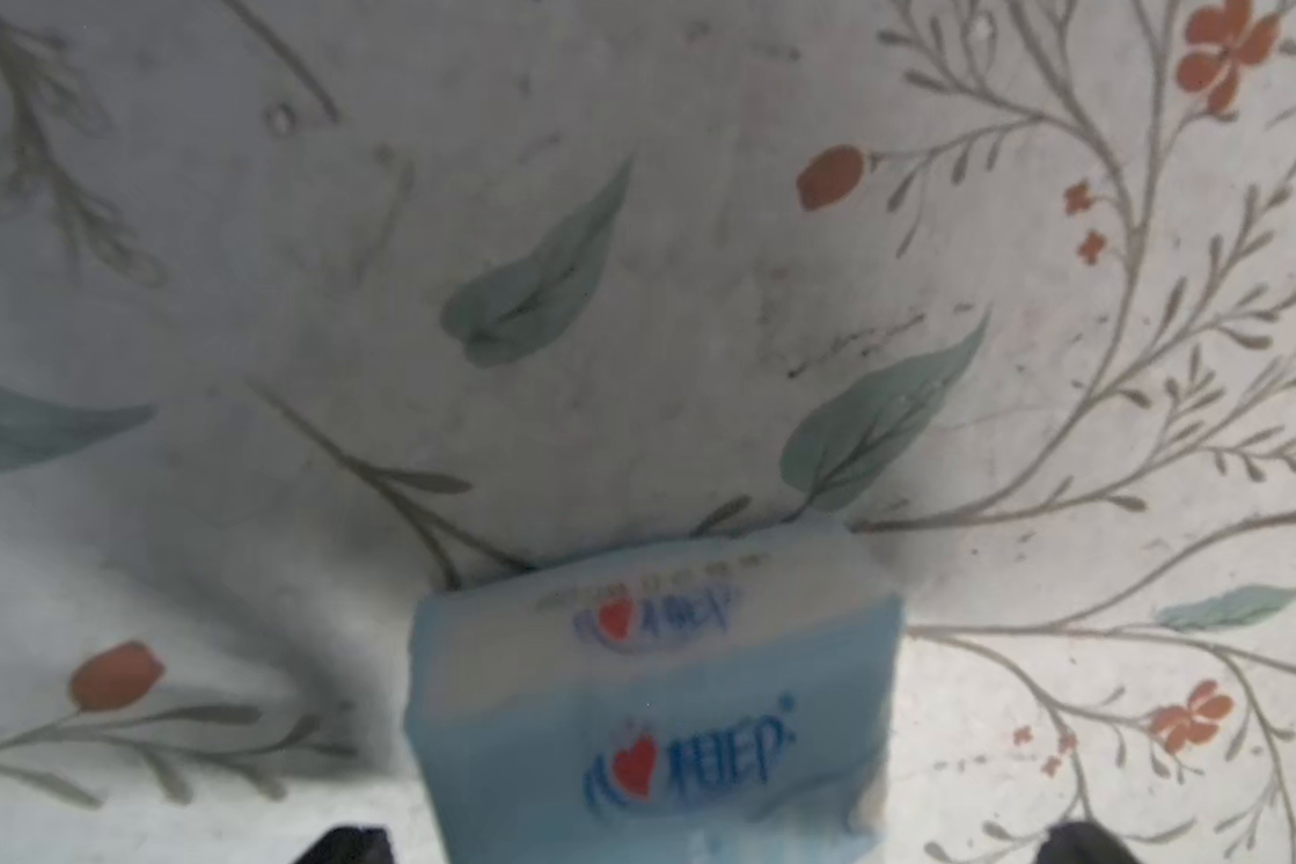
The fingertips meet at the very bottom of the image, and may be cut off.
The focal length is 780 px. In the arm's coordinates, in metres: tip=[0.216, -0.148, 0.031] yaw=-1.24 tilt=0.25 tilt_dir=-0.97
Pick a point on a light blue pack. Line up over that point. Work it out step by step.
Light blue pack: at (650, 812)
Going straight down, the gripper lands at: (699, 863)
Error right in the image ≈ -0.008 m
Error up in the image ≈ 0.021 m
Image right, in the arm's axes = (cos(yaw), sin(yaw)) = (cos(-1.24), sin(-1.24)) = (0.325, -0.946)
Image up, in the arm's axes = (-sin(yaw), cos(yaw)) = (0.946, 0.325)
Move = error right × image right + error up × image up = -0.008 × (0.325, -0.946) + 0.021 × (0.946, 0.325) = (0.017, 0.014) m
New position = tip + move = (0.216, -0.148) + (0.017, 0.014) = (0.233, -0.134) m
Length of the move = √(0.017² + 0.014²) = 0.022 m
Lined up before the move (within 0.02 m)? 0.022 ≥ 0.02, so no
